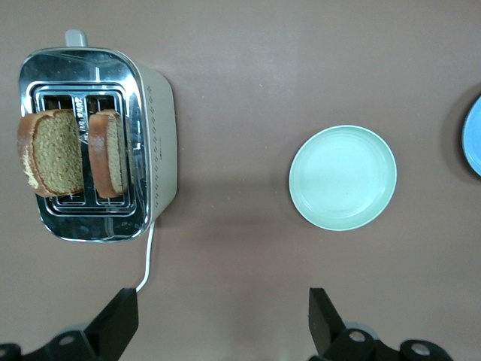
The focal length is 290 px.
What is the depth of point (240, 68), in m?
0.516
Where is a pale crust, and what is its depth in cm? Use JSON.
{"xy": [27, 127], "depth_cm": 31.9}
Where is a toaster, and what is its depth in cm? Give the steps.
Pixel: (84, 79)
Edges: (92, 47), (109, 241)
Apparent span = sqrt((109 - 92)^2 + (241 - 47)^2) = 195 px
Real span ≈ 24.5 cm
Distance = focal length * real span / apparent span = 290 * 24.5 / 195 = 36.4 cm
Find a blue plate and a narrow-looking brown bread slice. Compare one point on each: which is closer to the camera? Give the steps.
Blue plate: pixel (343, 176), depth ≈ 55.2 cm
Narrow-looking brown bread slice: pixel (47, 135), depth ≈ 33.8 cm
Depths: 33.8 < 55.2
Closer: narrow-looking brown bread slice
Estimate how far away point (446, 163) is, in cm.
55.1
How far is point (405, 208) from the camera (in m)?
0.570
